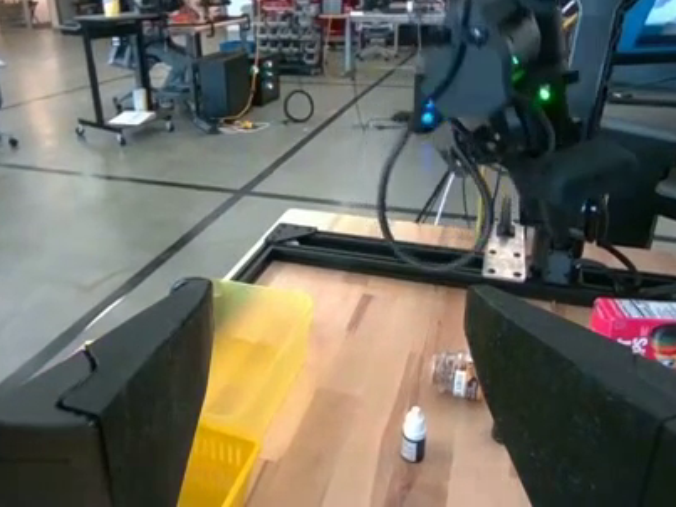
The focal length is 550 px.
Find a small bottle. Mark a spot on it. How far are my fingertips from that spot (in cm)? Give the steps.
Where the fingertips would meet: at (342, 304), depth ≈ 11.0 cm
Small bottle: at (415, 430), depth ≈ 43.1 cm
Forward = object depth − fingertip depth = 43.1 − 11.0 = 32.1 cm
Right of the fingertips ≈ 8.8 cm
Down from the fingertips ≈ 15.7 cm
Straight-line distance = √(forward² + right² + down²) = √(32.1² + 8.8² + 15.7²) = 36.8 cm
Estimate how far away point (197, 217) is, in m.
2.980
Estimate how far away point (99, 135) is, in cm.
443.3
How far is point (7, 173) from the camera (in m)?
3.661
